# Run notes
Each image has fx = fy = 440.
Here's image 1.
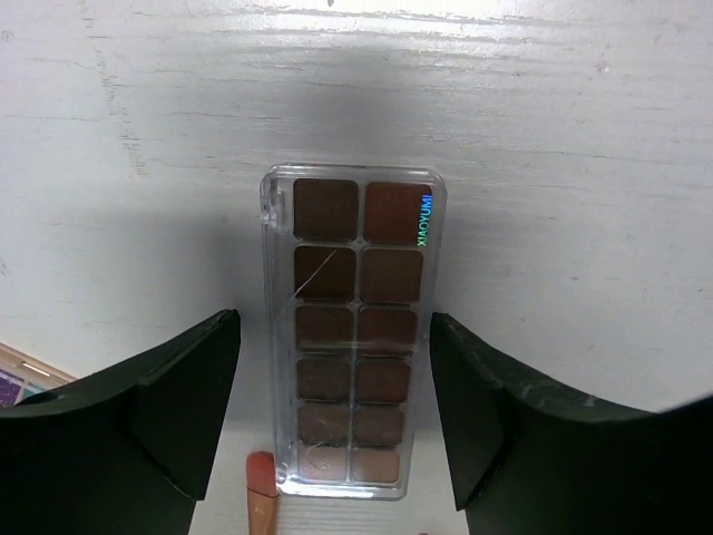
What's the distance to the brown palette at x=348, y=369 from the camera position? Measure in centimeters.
15.4 cm.
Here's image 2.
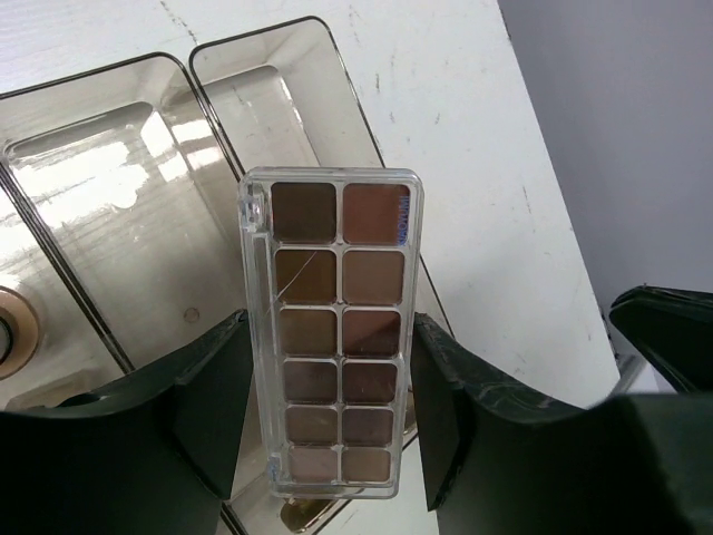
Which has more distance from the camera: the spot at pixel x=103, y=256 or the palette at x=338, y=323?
The spot at pixel x=103, y=256.
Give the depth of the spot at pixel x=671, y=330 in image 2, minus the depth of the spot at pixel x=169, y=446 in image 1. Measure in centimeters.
3.9 cm.
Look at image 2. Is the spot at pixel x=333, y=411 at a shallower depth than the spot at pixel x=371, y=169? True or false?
False.
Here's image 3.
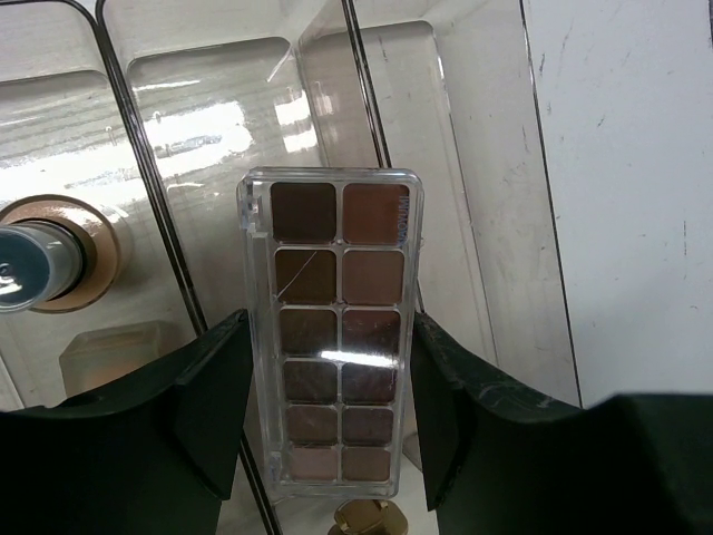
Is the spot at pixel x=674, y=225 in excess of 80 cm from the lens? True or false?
False.
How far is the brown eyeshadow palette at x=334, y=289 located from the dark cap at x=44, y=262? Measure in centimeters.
7.6 cm.
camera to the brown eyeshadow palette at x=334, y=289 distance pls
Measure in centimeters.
13.8 cm.
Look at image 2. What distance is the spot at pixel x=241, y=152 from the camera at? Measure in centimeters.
25.7 cm.
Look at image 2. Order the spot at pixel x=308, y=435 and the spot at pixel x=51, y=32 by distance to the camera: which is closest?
The spot at pixel x=308, y=435.
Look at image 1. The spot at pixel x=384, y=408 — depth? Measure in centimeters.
16.3 cm.
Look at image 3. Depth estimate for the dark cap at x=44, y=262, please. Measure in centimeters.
9.6 cm.
